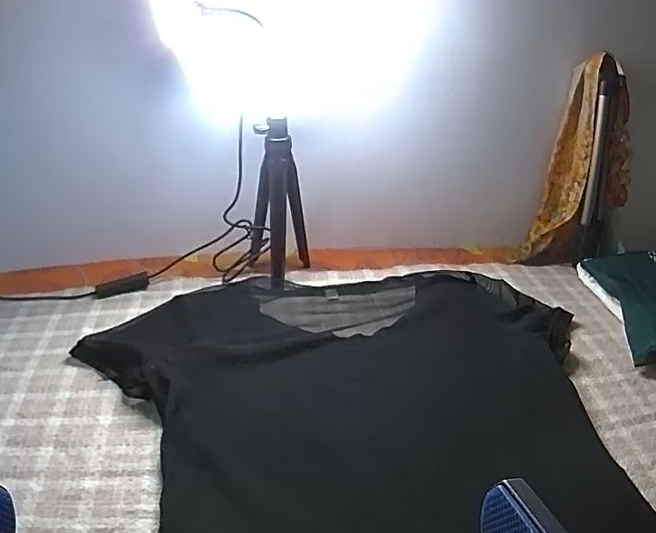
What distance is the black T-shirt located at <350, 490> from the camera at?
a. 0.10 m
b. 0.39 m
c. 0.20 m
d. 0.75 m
b
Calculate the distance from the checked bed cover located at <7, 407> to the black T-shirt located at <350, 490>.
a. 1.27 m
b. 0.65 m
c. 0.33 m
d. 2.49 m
c
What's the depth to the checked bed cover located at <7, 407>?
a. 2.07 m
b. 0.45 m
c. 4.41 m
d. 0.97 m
b
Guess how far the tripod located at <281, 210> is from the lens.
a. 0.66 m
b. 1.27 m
a
